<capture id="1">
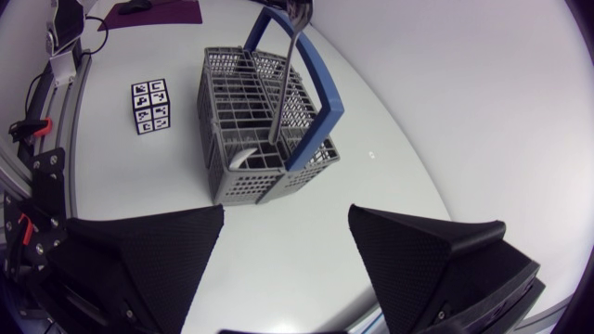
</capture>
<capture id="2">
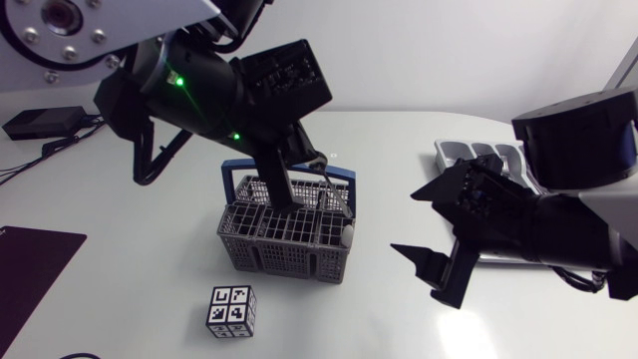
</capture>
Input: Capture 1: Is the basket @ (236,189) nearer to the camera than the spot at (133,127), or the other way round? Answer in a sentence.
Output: Between the spot at (133,127) and the basket @ (236,189), the lens is nearest to the basket @ (236,189).
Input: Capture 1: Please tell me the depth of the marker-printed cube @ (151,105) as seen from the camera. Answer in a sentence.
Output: Relative to the camera, the marker-printed cube @ (151,105) sits at a depth of 254 mm.
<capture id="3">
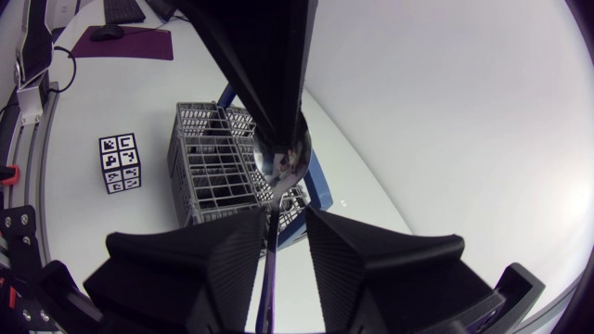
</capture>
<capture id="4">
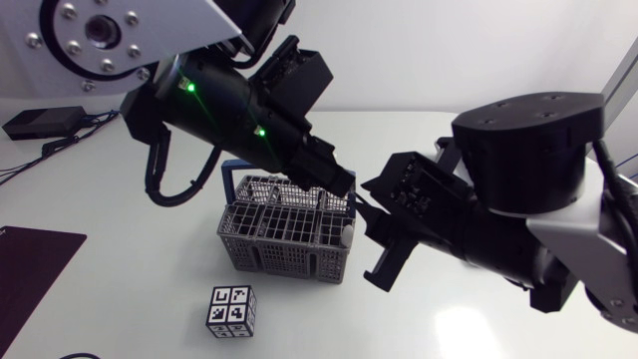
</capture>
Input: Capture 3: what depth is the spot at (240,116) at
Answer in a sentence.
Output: The estimated depth of the spot at (240,116) from the camera is 325 mm.
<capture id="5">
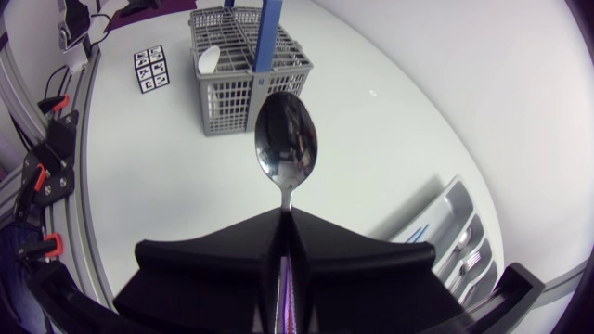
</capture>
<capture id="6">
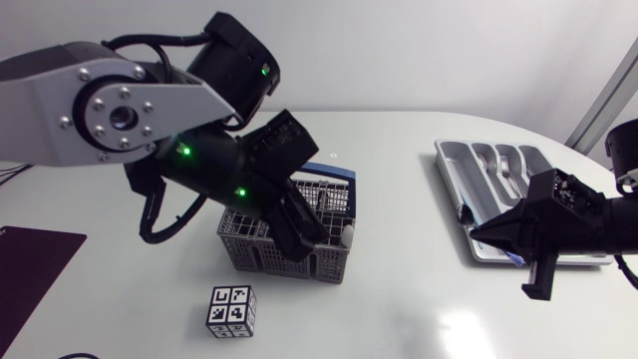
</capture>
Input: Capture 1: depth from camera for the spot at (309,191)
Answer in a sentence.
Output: The estimated depth of the spot at (309,191) from the camera is 370 mm.
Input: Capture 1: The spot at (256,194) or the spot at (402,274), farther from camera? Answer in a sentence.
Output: Depth comparison of the spot at (256,194) and the spot at (402,274): the farther is the spot at (256,194).
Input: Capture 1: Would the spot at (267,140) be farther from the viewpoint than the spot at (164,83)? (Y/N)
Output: N.
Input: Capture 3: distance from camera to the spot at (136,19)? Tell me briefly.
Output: The spot at (136,19) is at a depth of 517 mm.
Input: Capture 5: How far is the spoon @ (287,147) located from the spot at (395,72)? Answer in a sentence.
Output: distance from the spoon @ (287,147) to the spot at (395,72) is roughly 663 mm
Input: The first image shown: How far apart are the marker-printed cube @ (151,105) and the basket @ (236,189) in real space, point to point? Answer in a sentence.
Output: A straight line from the marker-printed cube @ (151,105) to the basket @ (236,189) would be 178 mm long.
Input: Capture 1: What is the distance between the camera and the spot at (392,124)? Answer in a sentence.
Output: The camera sees the spot at (392,124) at a depth of 657 mm.
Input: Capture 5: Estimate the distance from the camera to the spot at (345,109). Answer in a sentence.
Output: Seen from the camera, the spot at (345,109) lies at a depth of 417 mm.
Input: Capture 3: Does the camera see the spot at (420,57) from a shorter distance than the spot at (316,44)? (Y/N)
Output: Y.
